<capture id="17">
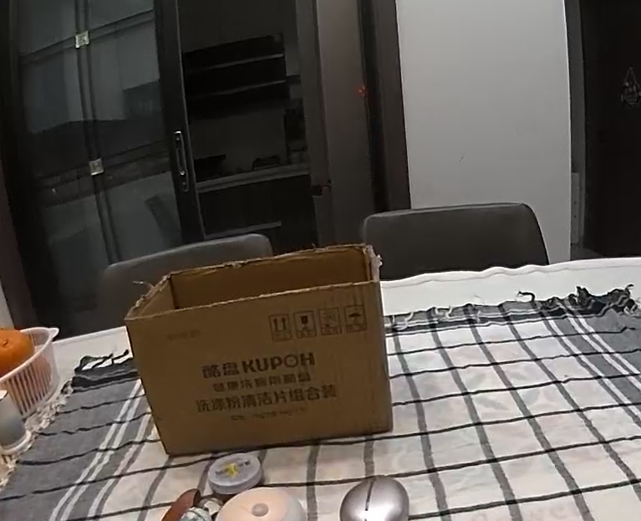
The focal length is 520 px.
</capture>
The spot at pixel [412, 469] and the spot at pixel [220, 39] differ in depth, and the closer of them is the spot at pixel [412, 469].
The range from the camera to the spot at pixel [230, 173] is 391.8 cm.
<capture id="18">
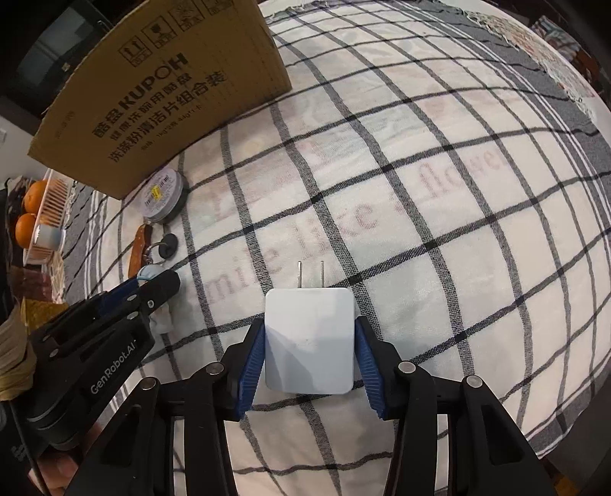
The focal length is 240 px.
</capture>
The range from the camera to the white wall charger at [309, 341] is 11.0 cm.
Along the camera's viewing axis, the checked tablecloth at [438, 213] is 13.1 cm out.
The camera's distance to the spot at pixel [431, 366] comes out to 11.6 cm.
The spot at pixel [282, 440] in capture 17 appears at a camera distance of 46.7 cm.
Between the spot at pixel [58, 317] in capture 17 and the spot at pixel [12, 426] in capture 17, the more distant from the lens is the spot at pixel [58, 317] in capture 17.
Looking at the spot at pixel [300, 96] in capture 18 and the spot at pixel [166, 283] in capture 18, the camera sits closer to the spot at pixel [166, 283] in capture 18.
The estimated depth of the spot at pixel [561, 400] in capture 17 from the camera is 46.8 cm.
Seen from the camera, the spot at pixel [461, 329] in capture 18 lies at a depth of 11.6 cm.
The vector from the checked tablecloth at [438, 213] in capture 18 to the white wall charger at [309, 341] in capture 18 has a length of 10.9 cm.
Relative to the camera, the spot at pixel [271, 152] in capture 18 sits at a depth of 16.6 cm.
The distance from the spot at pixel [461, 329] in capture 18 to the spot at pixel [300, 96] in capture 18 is 22.0 cm.
